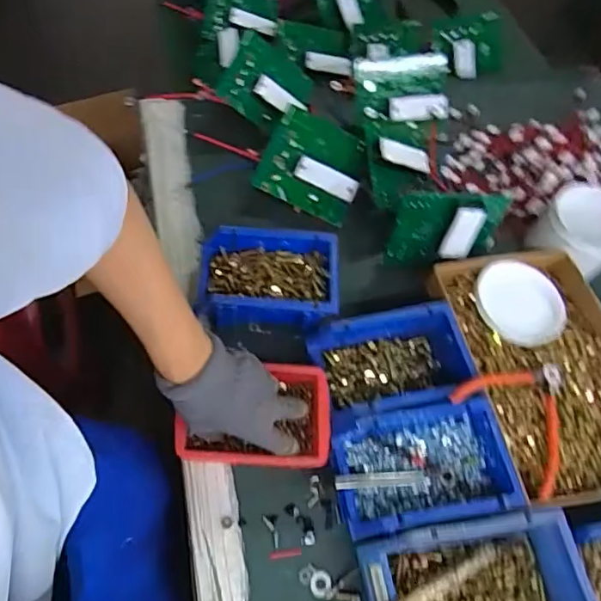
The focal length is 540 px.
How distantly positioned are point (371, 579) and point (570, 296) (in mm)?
395

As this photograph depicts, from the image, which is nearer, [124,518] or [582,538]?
[124,518]

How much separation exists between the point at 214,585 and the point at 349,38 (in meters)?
0.82

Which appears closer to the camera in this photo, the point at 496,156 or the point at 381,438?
the point at 381,438

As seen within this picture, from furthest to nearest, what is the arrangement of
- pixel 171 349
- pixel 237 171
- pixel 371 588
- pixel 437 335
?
pixel 237 171 → pixel 437 335 → pixel 371 588 → pixel 171 349

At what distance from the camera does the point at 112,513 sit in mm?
461

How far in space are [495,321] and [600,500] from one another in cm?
19.7

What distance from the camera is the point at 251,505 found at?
0.57 m

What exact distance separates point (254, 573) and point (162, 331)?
0.861 ft

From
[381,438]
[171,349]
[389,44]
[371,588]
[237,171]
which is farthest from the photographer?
[389,44]

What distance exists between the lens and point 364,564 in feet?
1.70

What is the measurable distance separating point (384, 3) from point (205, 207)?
0.71m

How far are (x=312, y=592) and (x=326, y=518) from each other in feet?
0.21

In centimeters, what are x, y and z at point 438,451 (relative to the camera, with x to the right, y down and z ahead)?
(13.9, 15.1, 57.8)

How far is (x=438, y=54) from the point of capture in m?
0.91

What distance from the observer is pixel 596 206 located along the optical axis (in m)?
0.67

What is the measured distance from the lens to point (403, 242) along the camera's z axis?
684mm

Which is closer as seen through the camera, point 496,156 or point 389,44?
point 496,156

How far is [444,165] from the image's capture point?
764 mm

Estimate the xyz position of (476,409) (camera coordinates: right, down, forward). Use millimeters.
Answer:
(174, 106, 564)

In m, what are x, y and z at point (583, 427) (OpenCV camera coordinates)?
(0.292, 0.129, 0.594)

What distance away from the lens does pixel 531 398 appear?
0.59m

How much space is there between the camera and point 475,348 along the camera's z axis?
62.4 centimetres
